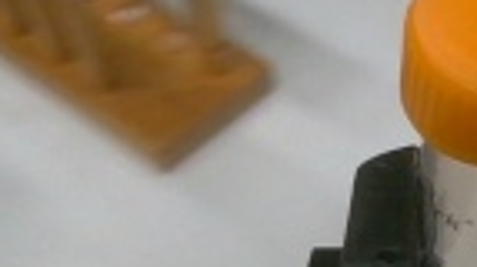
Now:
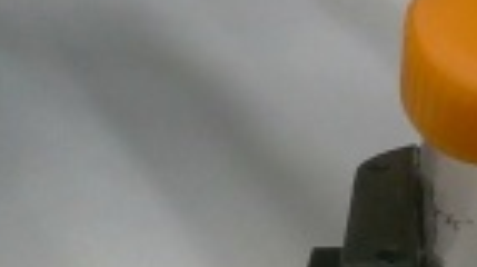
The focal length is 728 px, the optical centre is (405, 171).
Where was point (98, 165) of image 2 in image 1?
out of view
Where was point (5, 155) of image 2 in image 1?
out of view
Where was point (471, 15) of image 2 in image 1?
moved
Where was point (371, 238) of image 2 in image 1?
on the gripper
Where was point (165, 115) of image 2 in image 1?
out of view
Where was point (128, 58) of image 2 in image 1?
out of view
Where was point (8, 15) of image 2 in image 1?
out of view
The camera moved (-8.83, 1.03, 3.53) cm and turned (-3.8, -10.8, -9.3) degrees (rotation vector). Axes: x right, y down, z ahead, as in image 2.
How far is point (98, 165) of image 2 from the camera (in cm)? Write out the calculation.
In image 1: out of view, so can't triangulate
Depth ≈ 24.5 cm
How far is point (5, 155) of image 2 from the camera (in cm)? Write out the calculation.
In image 1: out of view, so can't triangulate
Depth ≈ 24.7 cm
